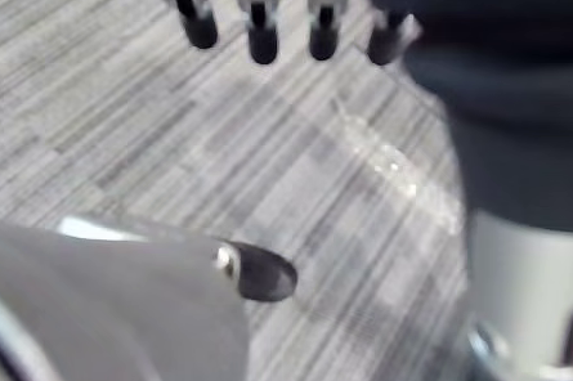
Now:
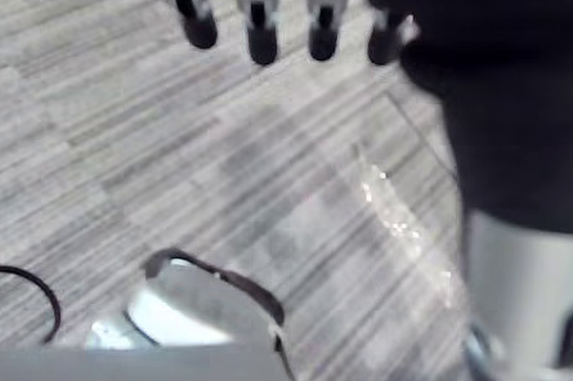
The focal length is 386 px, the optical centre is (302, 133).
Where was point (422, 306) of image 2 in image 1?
[428, 239]
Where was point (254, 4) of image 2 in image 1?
on the gripper
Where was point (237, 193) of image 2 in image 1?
[227, 168]
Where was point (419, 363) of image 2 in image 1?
[435, 292]
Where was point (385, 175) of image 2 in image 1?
[367, 123]
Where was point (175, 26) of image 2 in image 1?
[134, 21]
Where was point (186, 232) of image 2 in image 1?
[186, 213]
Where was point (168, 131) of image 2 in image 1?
[148, 123]
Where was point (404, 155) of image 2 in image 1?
[384, 99]
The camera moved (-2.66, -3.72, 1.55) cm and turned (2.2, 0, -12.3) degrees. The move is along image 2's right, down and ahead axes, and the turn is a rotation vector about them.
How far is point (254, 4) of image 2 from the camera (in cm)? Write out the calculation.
Same point in image 1: it moves with the camera, so can't triangulate
Estimated depth ≈ 15.4 cm
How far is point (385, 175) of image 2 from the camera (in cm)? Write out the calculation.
Same point in image 1: (367, 123)
Lens distortion: small
Without the rotation = (367, 123) rotated by (-2.2, 0, 12.3) degrees = (366, 152)
Shift in y = 152 − 175 = -23 px
Pixels from centre = 152 − 133 = 19 px
Depth = (focal length × move down − pixels from centre × move ahead) / shift = (386 × (-3.72) − 19 × 1.55) / (-23) = (-1435.92 − 29.45) / (-23) = -1465.37 / (-23) = 63.7 cm
